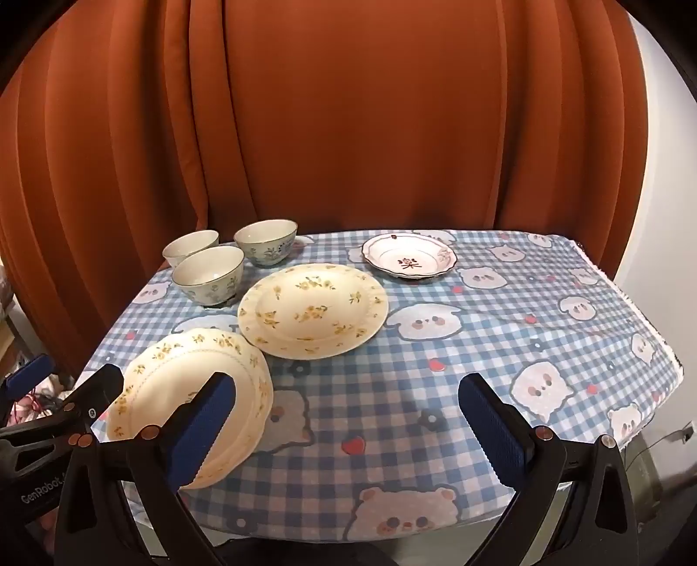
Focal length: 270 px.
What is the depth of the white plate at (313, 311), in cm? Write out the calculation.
True span ≈ 19.9 cm
Edges: (240, 325), (387, 297)
Apparent span = √((387 - 240)² + (325 - 297)²) = 150 px
Distance = focal length × true span / apparent span = 270 × 19.9 / 150 = 35.8 cm
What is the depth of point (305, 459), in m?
0.22
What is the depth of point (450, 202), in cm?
59.6
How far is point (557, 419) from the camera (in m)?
0.22
